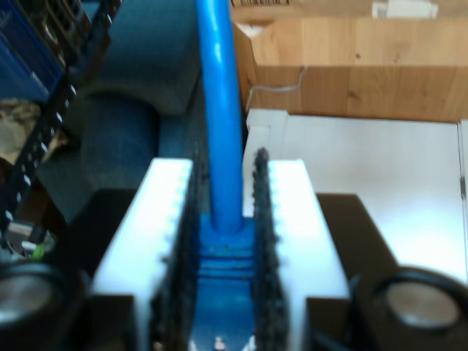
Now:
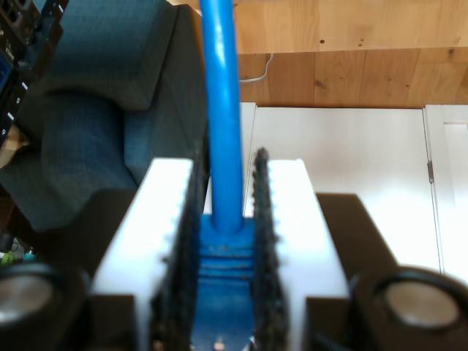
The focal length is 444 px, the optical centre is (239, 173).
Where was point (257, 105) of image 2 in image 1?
[289, 113]
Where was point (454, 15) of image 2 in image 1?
out of view
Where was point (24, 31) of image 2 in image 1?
[76, 40]
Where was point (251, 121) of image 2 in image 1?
[282, 128]
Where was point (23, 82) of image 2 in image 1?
[72, 86]
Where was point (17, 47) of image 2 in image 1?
[69, 53]
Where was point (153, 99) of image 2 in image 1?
[189, 105]
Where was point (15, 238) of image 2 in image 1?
[47, 231]
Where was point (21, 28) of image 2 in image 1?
[74, 36]
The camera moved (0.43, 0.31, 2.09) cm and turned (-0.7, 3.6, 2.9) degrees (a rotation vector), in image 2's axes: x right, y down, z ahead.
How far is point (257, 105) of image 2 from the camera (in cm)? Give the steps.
Same point in image 1: (289, 113)
Lens distortion: small
Corrected for the turn = (289, 113) rotated by (0.7, -3.6, -2.9) degrees = (258, 106)
Shift in x = 258 - 257 = 1 px, too small to triangulate
Depth by eye ≈ 208.6 cm
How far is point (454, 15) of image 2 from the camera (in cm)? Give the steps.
Same point in image 1: out of view, so can't triangulate
Depth by eye ≈ 66.4 cm
